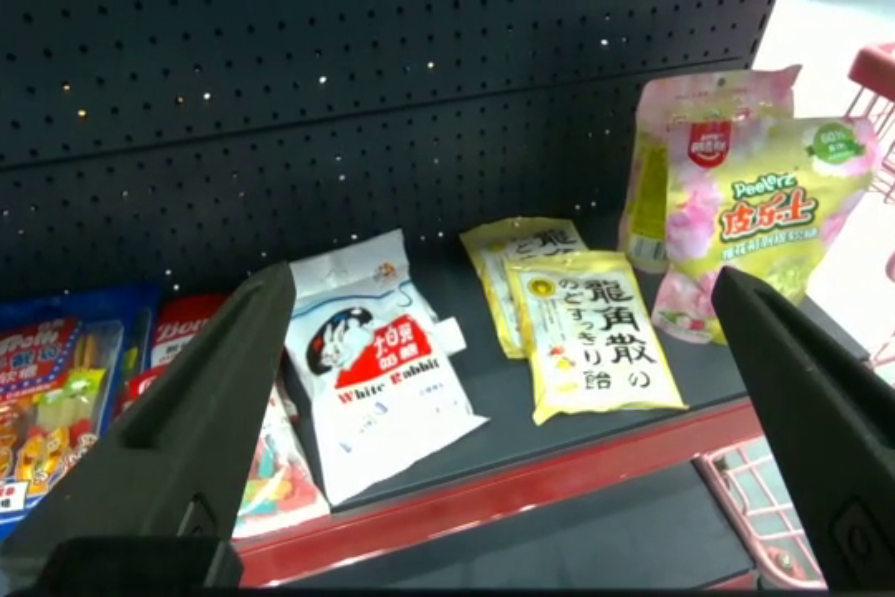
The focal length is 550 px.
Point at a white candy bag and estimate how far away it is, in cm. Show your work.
Location: (391, 407)
Endpoints: (305, 388), (435, 329)
Span in the image = √((435 - 305)² + (388 - 329)²) = 143 px
Physical span ≈ 12.2 cm
Distance = focal length × physical span / span in the image = 550 × 12.2 / 143 = 46.9 cm
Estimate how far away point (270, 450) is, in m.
0.426
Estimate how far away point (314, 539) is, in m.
0.419
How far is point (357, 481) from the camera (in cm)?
42.8
